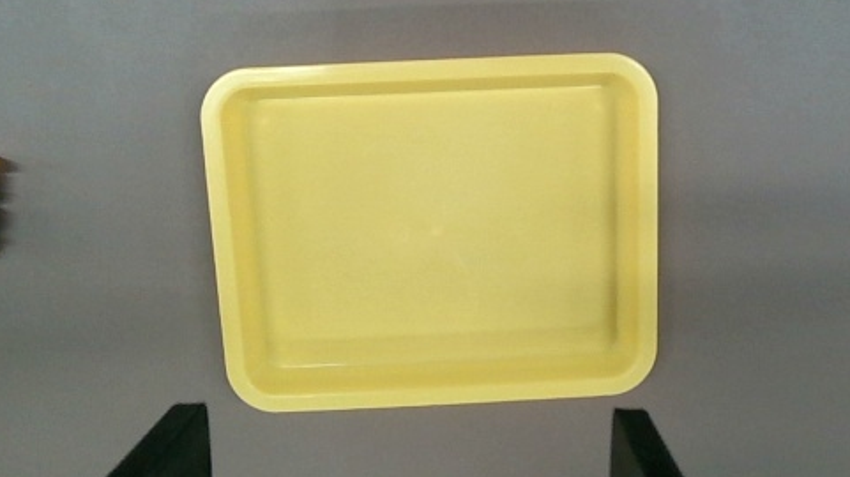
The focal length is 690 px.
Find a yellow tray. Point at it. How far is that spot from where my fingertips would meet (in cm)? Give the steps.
Where the fingertips would meet: pixel (418, 424), depth ≈ 16.4 cm
Yellow tray: pixel (433, 227), depth ≈ 53.8 cm
Ahead = object depth - fingertip depth = 53.8 - 16.4 = 37.4 cm
Right of the fingertips ≈ -1.3 cm
Down from the fingertips ≈ -2.0 cm
Total distance = √(ahead² + right² + down²) = √(37.4² + (-1.3)² + (-2.0)²) = 37.5 cm
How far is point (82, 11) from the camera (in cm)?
50.9
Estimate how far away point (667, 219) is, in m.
0.542
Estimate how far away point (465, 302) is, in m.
0.548
